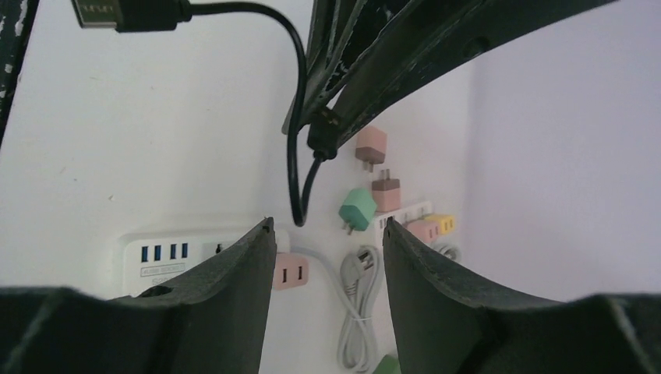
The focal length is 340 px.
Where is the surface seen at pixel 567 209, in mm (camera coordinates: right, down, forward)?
(418, 41, 595)

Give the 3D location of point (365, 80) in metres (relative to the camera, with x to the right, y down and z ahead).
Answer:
(0.013, -0.041, 0.130)

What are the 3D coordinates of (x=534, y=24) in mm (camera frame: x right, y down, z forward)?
(62, -50, 103)

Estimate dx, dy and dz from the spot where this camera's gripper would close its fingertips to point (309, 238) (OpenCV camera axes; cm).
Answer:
(-2.8, 4.7, 27.4)

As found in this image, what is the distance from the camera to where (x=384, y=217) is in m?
0.49

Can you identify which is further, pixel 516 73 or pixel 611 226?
pixel 516 73

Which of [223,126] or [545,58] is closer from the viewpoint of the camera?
[223,126]

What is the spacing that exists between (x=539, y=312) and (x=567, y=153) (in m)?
0.70

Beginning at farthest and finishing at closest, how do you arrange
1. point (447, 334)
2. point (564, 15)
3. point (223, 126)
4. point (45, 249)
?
point (223, 126) → point (45, 249) → point (564, 15) → point (447, 334)

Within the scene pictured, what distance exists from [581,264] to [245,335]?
2.150 feet

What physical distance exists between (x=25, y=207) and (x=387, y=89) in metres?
0.27

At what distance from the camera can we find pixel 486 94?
0.74 meters

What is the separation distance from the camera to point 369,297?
0.46 metres

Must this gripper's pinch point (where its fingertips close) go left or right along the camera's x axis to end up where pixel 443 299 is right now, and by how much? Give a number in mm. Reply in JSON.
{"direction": "right", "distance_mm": 25}

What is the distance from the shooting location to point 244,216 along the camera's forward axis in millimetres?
359

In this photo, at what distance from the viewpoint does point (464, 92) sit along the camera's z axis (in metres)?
0.74

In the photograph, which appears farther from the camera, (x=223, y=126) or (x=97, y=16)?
(x=223, y=126)

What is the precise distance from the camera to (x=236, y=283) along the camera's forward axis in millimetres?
85

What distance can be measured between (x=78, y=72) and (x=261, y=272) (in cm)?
25.2

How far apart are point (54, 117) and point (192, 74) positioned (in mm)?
117

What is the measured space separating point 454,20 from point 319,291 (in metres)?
0.38

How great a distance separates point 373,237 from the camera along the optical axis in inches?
18.62

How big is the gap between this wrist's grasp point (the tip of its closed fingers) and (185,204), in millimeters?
215

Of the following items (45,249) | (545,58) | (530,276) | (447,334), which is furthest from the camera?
(545,58)

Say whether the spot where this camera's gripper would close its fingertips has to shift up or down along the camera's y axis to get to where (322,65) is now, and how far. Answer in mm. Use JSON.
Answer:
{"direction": "up", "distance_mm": 67}

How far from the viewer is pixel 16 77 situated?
23.3cm

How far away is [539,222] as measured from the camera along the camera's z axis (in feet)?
2.04
